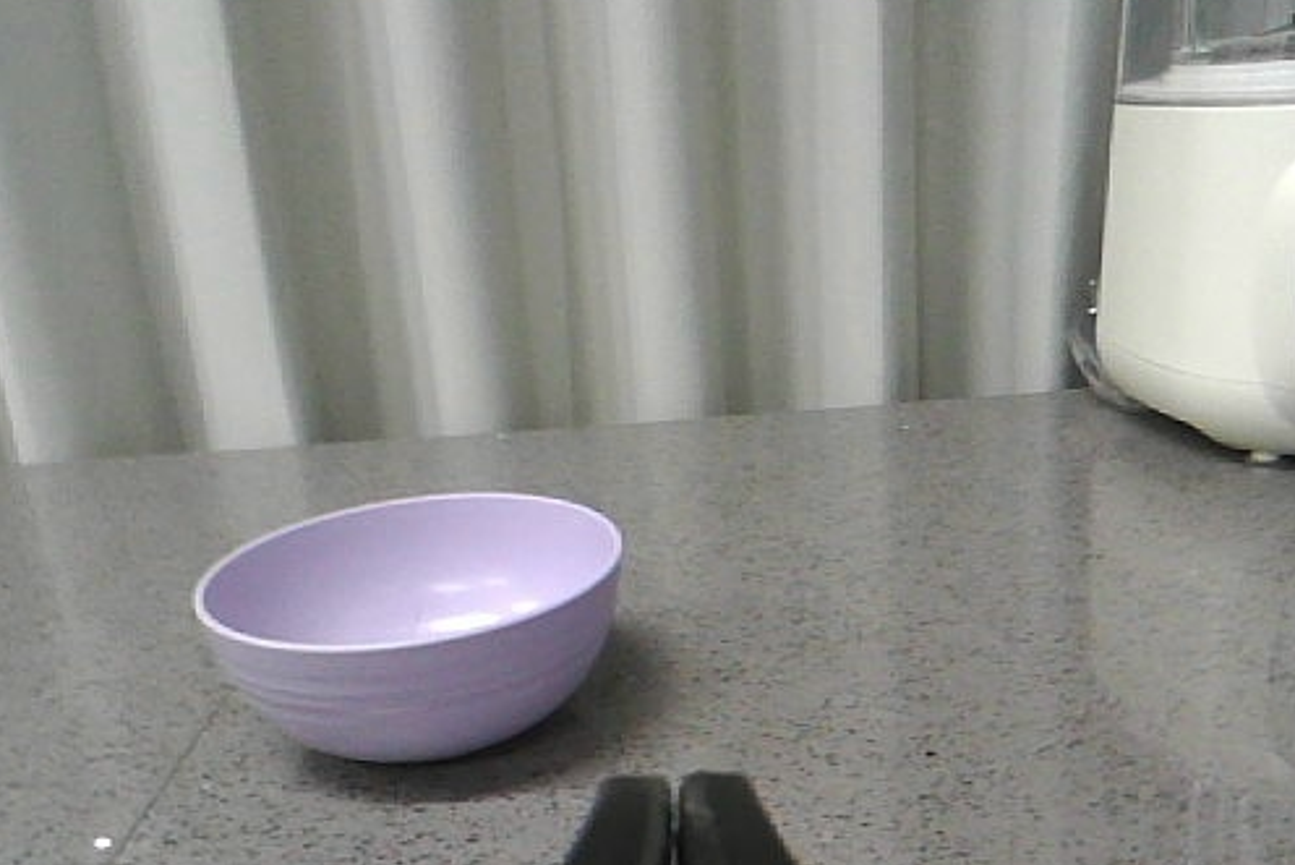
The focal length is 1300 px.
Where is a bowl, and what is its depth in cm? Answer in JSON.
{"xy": [466, 573], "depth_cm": 47.3}
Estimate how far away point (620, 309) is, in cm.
78.4
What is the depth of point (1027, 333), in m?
0.794
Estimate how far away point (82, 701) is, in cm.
46.9
